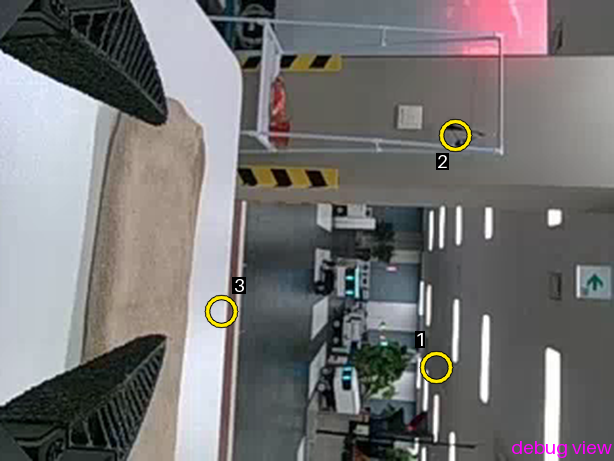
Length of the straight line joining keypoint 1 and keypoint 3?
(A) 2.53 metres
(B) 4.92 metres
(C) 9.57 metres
C
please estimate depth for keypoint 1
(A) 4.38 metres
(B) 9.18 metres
B
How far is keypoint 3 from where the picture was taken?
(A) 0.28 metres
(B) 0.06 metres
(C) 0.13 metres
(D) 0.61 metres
D
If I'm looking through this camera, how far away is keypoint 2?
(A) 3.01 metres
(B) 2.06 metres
B
